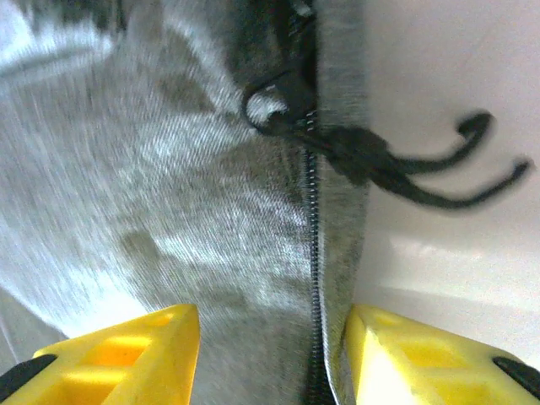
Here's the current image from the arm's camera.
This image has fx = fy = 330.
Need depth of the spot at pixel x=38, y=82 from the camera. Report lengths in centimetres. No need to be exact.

around 14 centimetres

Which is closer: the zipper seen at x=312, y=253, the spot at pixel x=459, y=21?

the spot at pixel x=459, y=21

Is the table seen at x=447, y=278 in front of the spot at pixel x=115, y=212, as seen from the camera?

yes

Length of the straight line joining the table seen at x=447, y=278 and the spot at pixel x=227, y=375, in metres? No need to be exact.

around 0.10 metres

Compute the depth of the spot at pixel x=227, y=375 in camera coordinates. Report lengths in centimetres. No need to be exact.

around 15 centimetres

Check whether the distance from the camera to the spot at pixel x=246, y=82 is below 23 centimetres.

yes

